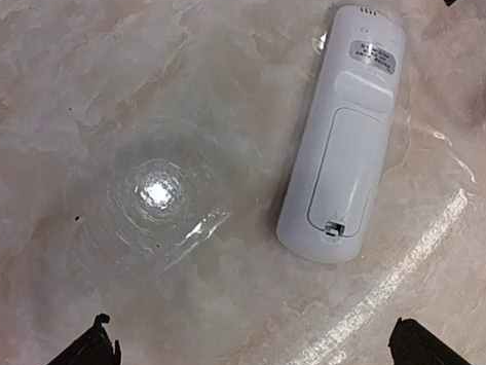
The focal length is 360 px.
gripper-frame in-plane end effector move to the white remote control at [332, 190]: 3.9 cm to the right; 0.2 cm up
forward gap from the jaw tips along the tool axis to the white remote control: 8.5 cm
